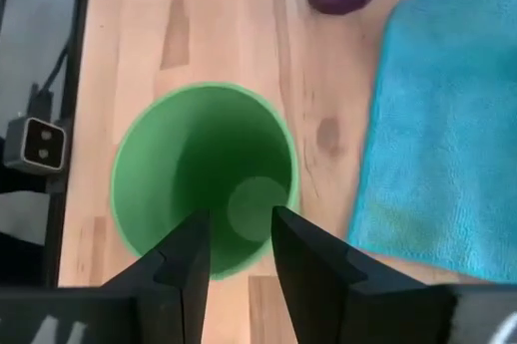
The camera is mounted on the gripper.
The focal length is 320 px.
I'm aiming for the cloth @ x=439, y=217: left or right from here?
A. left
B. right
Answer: B.
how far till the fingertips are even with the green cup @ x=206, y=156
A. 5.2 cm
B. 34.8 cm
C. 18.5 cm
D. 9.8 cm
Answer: D.
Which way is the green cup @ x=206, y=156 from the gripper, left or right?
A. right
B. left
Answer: B.
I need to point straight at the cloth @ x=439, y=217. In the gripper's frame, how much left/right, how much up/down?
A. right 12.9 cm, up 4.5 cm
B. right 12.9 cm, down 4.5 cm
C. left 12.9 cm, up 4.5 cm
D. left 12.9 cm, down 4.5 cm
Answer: B.
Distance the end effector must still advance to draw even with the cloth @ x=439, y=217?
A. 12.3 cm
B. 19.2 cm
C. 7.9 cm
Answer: C.
